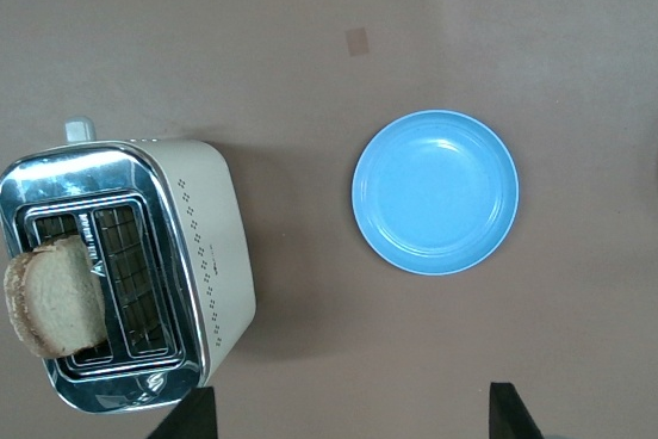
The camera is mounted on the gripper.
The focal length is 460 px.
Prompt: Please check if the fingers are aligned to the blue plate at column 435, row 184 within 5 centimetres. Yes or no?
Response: no

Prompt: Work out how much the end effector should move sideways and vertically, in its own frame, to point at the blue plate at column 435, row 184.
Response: 7.1 centimetres right, 7.0 centimetres up

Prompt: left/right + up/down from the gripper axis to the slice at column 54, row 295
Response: 26.9 centimetres left, 2.1 centimetres down

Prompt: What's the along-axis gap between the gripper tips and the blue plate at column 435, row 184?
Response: 40.9 centimetres

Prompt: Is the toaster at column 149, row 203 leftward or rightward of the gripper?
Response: left

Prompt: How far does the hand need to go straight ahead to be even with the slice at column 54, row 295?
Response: 22.0 centimetres

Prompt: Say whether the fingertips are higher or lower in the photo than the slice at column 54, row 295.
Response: lower

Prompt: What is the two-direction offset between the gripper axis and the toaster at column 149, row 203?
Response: 19.2 centimetres left, 5.6 centimetres up

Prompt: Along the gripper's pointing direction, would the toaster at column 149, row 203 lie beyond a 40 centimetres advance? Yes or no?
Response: no

